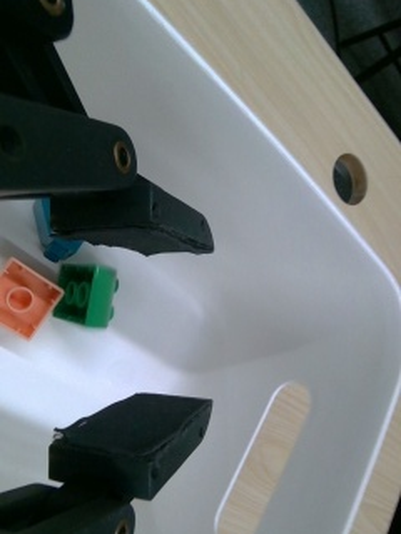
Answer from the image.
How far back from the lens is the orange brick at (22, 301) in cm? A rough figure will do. Estimated at 19 cm.
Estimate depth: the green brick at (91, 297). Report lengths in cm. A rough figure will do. Its depth is about 18 cm.
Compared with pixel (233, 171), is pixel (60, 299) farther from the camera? yes
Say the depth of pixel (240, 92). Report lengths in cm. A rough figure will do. Around 30 cm.
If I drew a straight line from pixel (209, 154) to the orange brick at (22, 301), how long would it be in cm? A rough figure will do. That's roughly 13 cm.
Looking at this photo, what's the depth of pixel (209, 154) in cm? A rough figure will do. That's 13 cm.
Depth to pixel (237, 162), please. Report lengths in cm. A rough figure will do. Depth: 13 cm.
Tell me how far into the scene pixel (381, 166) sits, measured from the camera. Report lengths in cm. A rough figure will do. It's roughly 38 cm from the lens.
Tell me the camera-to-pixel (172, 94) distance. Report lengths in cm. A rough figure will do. 12 cm, roughly.
